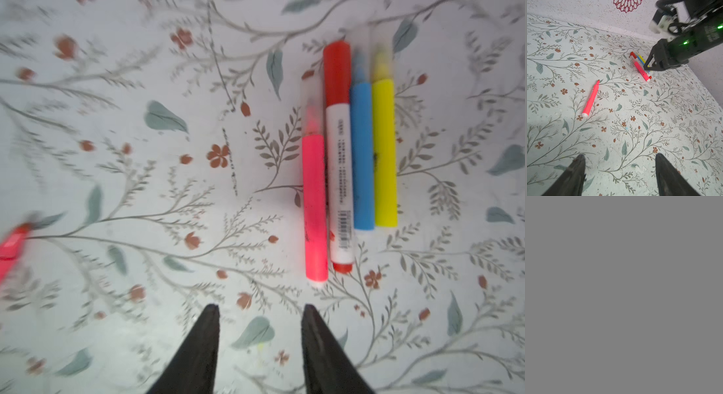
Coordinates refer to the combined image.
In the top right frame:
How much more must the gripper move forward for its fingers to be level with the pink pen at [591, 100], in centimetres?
18.7 centimetres
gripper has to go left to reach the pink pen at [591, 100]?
Yes
